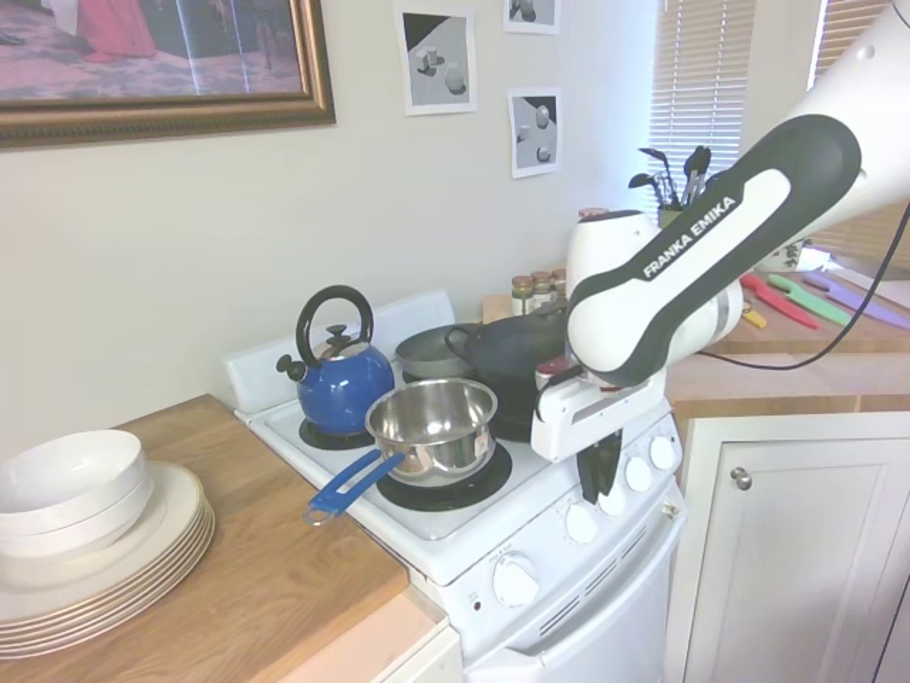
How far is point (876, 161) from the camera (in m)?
0.33
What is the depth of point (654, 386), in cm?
67.8
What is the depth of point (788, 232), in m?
0.36
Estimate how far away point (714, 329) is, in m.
0.49
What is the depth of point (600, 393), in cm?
61.4
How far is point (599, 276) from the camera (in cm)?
46.7
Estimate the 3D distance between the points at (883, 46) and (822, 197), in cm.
9.1
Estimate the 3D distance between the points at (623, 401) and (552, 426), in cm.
11.4
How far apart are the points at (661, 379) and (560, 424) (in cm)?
17.2
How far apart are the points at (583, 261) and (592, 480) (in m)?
0.27
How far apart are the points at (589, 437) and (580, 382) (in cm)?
6.5
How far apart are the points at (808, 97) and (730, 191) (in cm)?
7.2
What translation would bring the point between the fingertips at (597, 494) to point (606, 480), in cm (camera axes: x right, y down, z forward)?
0.9, -1.9, -0.6
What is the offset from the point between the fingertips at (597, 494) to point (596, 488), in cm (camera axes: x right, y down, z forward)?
-0.8, -1.4, -2.5
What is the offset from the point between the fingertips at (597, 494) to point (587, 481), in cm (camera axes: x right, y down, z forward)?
-1.8, -2.1, -2.2
